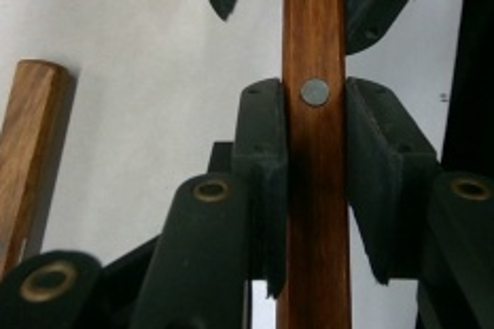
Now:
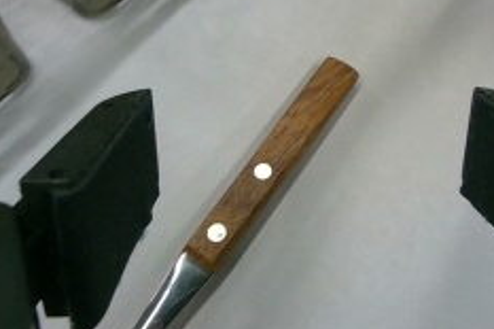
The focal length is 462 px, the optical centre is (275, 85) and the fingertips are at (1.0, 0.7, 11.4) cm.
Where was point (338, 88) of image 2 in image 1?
[39, 101]
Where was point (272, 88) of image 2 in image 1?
out of view
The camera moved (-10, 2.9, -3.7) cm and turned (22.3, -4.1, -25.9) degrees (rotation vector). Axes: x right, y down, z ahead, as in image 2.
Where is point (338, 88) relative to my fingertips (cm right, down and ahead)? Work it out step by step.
In image 1: (39, 101)
Lens distortion: small
Corrected for the turn = (39, 101) rotated by (-22.3, 4.1, 25.9) degrees = (45, 178)
Parallax in x = 45 − 338 = -293 px
Pixels from centre = 45 − 275 = -230 px
Depth = (focal length × move right − pixels from centre × move ahead) ÷ parallax = (462 × (-10) − (-230) × (-3.7)) ÷ (-293) = (-4620 − 851) ÷ (-293) = -5471 ÷ (-293) = 18.7 cm
Right of the camera = (x − centre x) × depth ÷ focal length = (338 − 275) × 18.7 ÷ 462 = 2.5 cm
Down from the camera = (y − centre y) × depth ÷ focal length = (88 − 85) × 18.7 ÷ 462 = 0.1 cm
From the fingertips = (right, down, depth) − fingertips = (2.5, 0.1, 18.7) − (1.0, 0.7, 11.4) = (1.5, -0.6, 7.3) cm
Between the fingers? no
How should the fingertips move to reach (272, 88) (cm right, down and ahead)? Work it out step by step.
In image 1: out of view, so can't triangulate
Depth ≈ 19.7 cm
Right of the camera = (x − centre x) × depth ÷ focal length = (272 − 275) × 19.7 ÷ 462 = -0.1 cm
Down from the camera = (y − centre y) × depth ÷ focal length = (88 − 85) × 19.7 ÷ 462 = 0.1 cm
From the fingertips = (right, down, depth) − fingertips = (-0.1, 0.1, 19.7) − (1.0, 0.7, 11.4) = (-1.1, -0.6, 8.3) cm
Between the fingers? no
